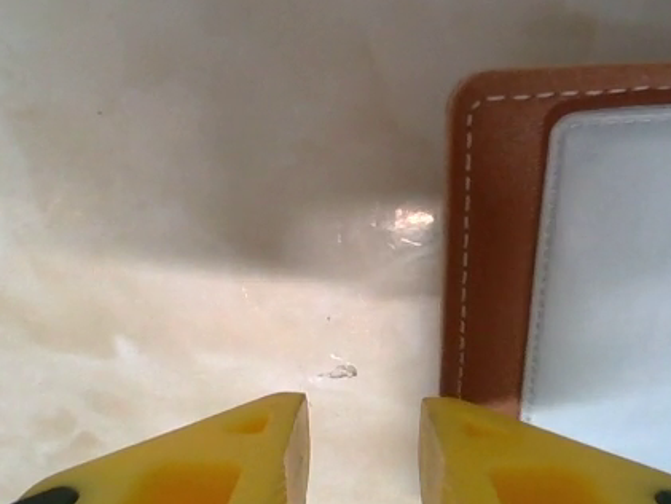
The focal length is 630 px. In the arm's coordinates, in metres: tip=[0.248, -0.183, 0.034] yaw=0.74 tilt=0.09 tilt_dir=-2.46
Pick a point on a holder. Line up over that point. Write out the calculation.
Holder: at (490, 240)
Going straight down, the gripper lands at: (376, 326)
Error right in the image ≈ 0.018 m
Error up in the image ≈ 0.023 m
Image right, in the arm's axes = (cos(yaw), sin(yaw)) = (cos(0.74), sin(0.74)) = (0.738, 0.674)
Image up, in the arm's axes = (-sin(yaw), cos(yaw)) = (-0.674, 0.738)
Move = error right * image right + error up * image up = 0.018 * (0.738, 0.674) + 0.023 * (-0.674, 0.738) = (-0.002, 0.029) m
New position = tip + move = (0.248, -0.183) + (-0.002, 0.029) = (0.246, -0.154) m
Length of the move = sqrt((-0.002)^2 + 0.029^2) = 0.029 m
Lined up before the move (within 0.02 m)? 0.029 >= 0.02, so no
